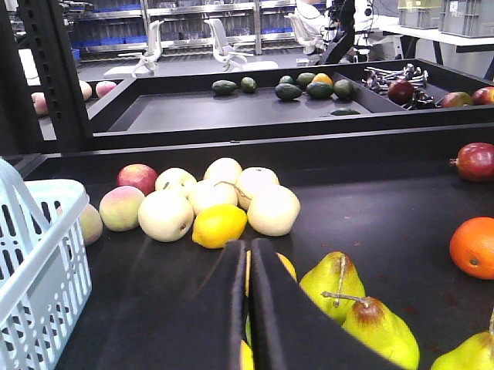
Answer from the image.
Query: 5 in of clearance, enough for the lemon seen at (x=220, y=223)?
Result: yes
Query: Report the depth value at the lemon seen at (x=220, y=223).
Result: approximately 22.6 in
